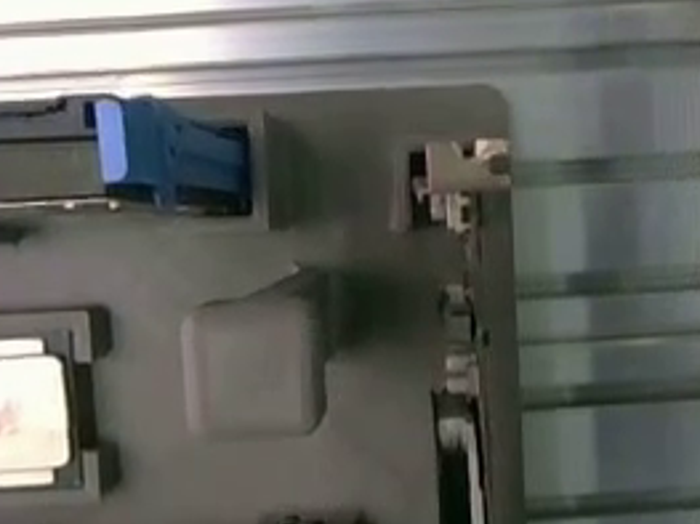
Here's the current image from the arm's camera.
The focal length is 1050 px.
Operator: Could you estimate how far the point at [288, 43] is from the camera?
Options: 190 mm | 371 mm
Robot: 371 mm
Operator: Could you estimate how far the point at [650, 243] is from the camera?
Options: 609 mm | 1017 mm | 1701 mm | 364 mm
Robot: 364 mm
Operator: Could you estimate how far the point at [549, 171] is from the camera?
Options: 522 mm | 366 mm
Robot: 366 mm
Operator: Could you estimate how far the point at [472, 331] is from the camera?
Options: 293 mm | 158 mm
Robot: 293 mm
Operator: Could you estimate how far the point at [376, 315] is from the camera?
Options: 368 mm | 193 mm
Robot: 368 mm
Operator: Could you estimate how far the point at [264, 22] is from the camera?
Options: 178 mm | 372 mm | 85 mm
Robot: 372 mm
